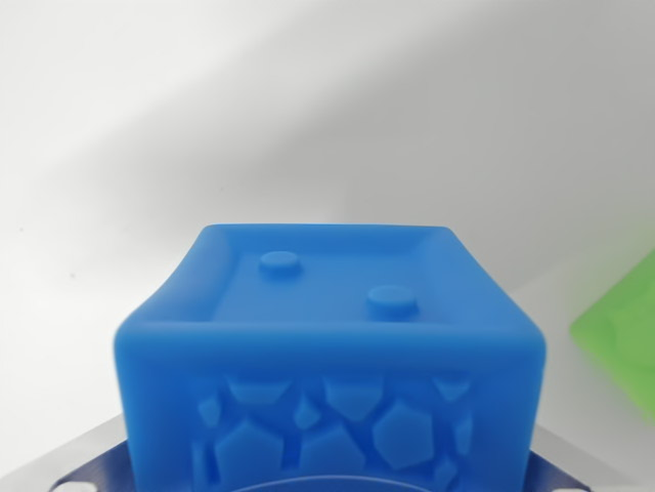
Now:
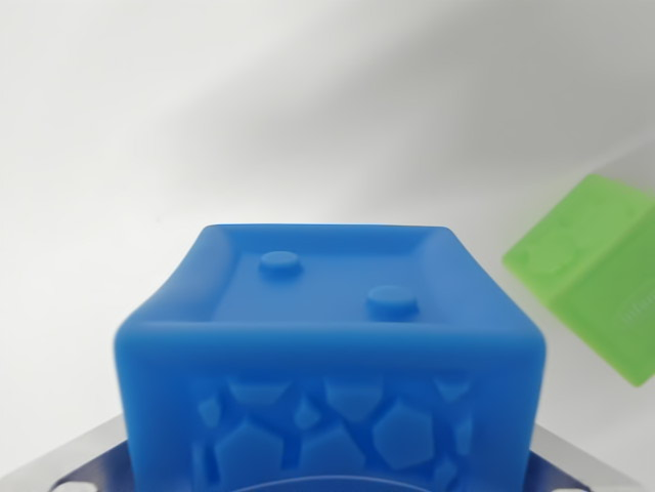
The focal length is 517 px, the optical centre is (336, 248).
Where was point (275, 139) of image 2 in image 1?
[245, 155]
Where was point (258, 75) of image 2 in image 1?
[217, 58]
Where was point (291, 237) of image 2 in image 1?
moved
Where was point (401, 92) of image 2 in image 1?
[434, 84]
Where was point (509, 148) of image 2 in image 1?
[593, 167]
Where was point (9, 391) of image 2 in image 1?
out of view
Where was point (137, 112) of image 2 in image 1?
[38, 115]
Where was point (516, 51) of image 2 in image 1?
[610, 22]
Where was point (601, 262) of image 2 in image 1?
out of view
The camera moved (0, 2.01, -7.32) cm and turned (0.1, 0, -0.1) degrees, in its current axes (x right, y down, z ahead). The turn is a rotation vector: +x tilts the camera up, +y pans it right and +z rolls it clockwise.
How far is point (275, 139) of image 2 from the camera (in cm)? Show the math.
In image 1: (245, 155)
Lens distortion: small
With the camera's turn undone = (245, 155) rotated by (-0.1, 0, 0.1) degrees = (245, 156)
Disparity in x = 245 - 275 = -30 px
Pixels from centre = 245 - 336 = -91 px
Depth = (focal length × move right - pixels from centre × move ahead) / disparity = (517 × 0 - (-91) × (-7.32)) / (-30) = (0 - 666.12) / (-30) = -666.12 / (-30) = 22.2 cm
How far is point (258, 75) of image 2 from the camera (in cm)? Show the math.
In image 1: (217, 58)
Lens distortion: small
With the camera's turn undone = (217, 58) rotated by (-0.1, 0, 0.1) degrees = (217, 59)
Disparity in x = 217 - 258 = -41 px
Pixels from centre = 217 - 336 = -119 px
Depth = (focal length × move right - pixels from centre × move ahead) / disparity = (517 × 0 - (-119) × (-7.32)) / (-41) = (0 - 871.08) / (-41) = -871.08 / (-41) = 21.2 cm
